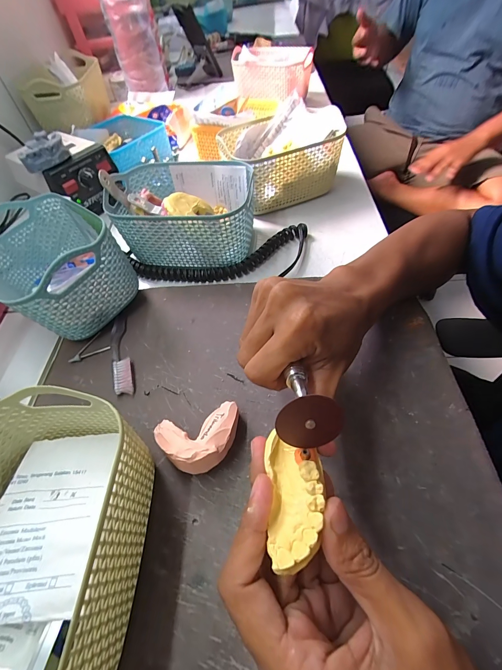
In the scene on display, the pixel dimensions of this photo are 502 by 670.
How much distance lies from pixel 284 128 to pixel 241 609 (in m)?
0.543

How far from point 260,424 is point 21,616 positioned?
178 mm

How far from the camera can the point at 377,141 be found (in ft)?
3.261

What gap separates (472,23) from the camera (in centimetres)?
78.5

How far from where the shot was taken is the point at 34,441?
0.231 m

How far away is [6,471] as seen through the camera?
0.220 metres

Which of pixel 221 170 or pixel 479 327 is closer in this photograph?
pixel 221 170

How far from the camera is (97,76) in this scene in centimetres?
59.1

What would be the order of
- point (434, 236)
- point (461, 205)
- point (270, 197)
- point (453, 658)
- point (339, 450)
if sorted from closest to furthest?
point (453, 658)
point (339, 450)
point (434, 236)
point (270, 197)
point (461, 205)

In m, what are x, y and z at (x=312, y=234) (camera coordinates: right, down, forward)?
(0.084, -0.136, 0.405)

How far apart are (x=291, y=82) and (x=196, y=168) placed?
45.2 centimetres

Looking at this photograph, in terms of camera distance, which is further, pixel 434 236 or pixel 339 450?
pixel 434 236

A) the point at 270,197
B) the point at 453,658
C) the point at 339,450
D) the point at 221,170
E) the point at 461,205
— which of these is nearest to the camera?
the point at 453,658

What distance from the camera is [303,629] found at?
12.3cm

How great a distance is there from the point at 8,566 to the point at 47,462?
62 millimetres

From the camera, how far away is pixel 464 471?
8.91 inches

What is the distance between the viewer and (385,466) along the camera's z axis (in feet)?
0.762

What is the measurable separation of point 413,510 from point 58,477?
10.01 inches

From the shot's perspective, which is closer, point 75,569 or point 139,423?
point 75,569

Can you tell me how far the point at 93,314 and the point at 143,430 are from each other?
0.426 feet

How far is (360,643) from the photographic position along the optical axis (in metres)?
0.123

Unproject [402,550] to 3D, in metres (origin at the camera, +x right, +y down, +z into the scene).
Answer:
(0.102, 0.145, 0.201)

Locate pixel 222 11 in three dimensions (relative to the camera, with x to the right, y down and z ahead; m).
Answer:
(-0.115, -1.303, 1.203)
